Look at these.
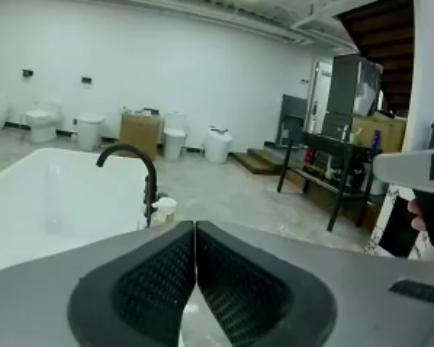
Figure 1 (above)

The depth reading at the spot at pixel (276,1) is 2.72 metres.
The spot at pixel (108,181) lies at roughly 1.21 metres from the camera.
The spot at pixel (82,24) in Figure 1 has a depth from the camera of 2.66 metres.
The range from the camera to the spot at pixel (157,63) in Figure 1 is 3.27 metres.
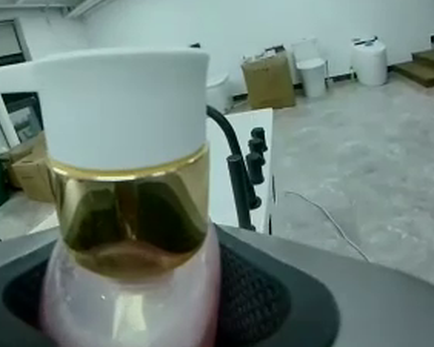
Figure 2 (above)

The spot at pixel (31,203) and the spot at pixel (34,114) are 2.04 metres apart.
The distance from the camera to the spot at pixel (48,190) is 1.84 metres.
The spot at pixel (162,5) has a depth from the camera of 3.09 metres.
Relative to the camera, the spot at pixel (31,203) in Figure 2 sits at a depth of 1.95 metres.
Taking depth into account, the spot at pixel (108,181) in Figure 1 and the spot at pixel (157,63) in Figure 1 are 2.84 metres apart.
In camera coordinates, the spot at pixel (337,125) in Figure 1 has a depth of 2.72 metres.
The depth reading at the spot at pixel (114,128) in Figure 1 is 3.44 metres.
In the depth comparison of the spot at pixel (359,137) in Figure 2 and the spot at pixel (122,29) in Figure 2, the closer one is the spot at pixel (359,137) in Figure 2.
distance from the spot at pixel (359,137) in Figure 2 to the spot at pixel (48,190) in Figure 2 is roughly 2.73 metres
